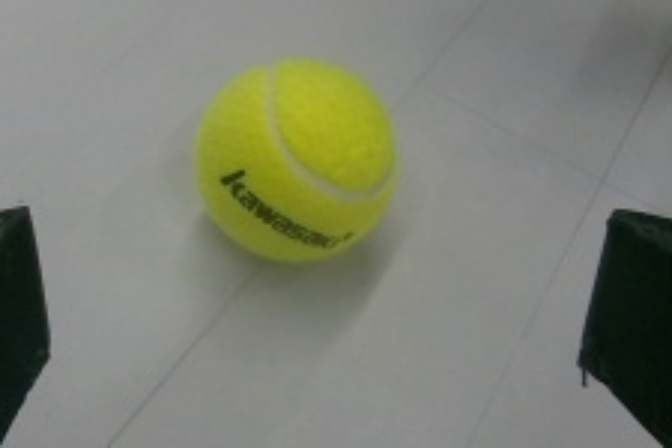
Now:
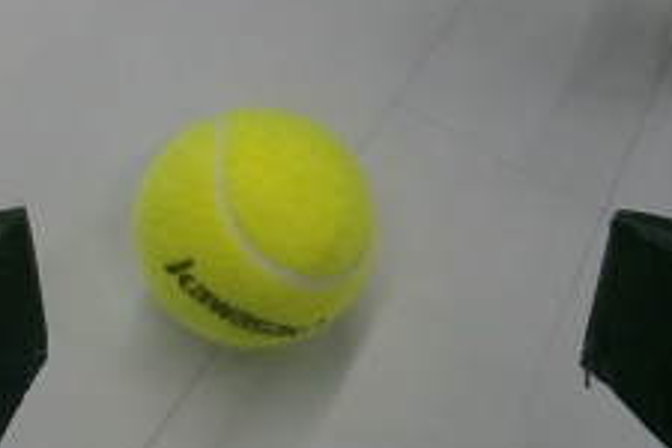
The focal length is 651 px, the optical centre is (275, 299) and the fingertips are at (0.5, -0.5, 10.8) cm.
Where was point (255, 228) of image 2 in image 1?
[298, 143]
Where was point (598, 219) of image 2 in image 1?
[597, 187]
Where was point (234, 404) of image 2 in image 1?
[268, 316]
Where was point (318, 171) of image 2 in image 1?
[350, 102]
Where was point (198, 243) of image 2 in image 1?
[250, 156]
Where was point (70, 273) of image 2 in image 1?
[132, 205]
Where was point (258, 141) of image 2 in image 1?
[302, 77]
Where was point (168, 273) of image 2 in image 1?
[223, 184]
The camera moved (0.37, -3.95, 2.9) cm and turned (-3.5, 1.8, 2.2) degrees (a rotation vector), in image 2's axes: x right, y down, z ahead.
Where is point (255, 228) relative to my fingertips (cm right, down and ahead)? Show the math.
Same point in image 1: (298, 143)
Lens distortion: small
Without the rotation = (298, 143) rotated by (3.5, -1.8, -2.2) degrees = (271, 100)
Parallax in y = 100 − 228 = -128 px
Pixels from centre = 100 − 299 = -199 px
Depth = (focal length × move down − pixels from centre × move ahead) ÷ parallax = (651 × (-3.95) − (-199) × 2.9) ÷ (-128) = (-2571.45 − (-577.1)) ÷ (-128) = -1994.35 ÷ (-128) = 15.6 cm
Right of the camera = (x − centre x) × depth ÷ focal length = (255 − 275) × 15.6 ÷ 651 = -0.5 cm
Down from the camera = (y − centre y) × depth ÷ focal length = (228 − 299) × 15.6 ÷ 651 = -1.7 cm
From the fingertips = (right, down, depth) − fingertips = (-0.5, -1.7, 15.6) − (0.5, -0.5, 10.8) = (-1.0, -1.2, 4.8) cm
Would closing now pinch that exact spot? no
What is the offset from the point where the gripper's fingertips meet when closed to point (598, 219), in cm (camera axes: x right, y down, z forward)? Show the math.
Same point in image 1: (597, 187)
Lens distortion: small
Without the rotation = (597, 187) rotated by (3.5, -1.8, -2.2) degrees = (571, 136)
Parallax in y = 136 − 219 = -83 px
Pixels from centre = 136 − 299 = -163 px
Depth = (focal length × move down − pixels from centre × move ahead) ÷ parallax = (651 × (-3.95) − (-163) × 2.9) ÷ (-83) = (-2571.45 − (-472.7)) ÷ (-83) = -2098.75 ÷ (-83) = 25.3 cm
Right of the camera = (x − centre x) × depth ÷ focal length = (598 − 275) × 25.3 ÷ 651 = 12.6 cm
Down from the camera = (y − centre y) × depth ÷ focal length = (219 − 299) × 25.3 ÷ 651 = -3.1 cm
From the fingertips = (right, down, depth) − fingertips = (12.6, -3.1, 25.3) − (0.5, -0.5, 10.8) = (12.1, -2.6, 14.5) cm
Would closing now pinch that exact spot? no
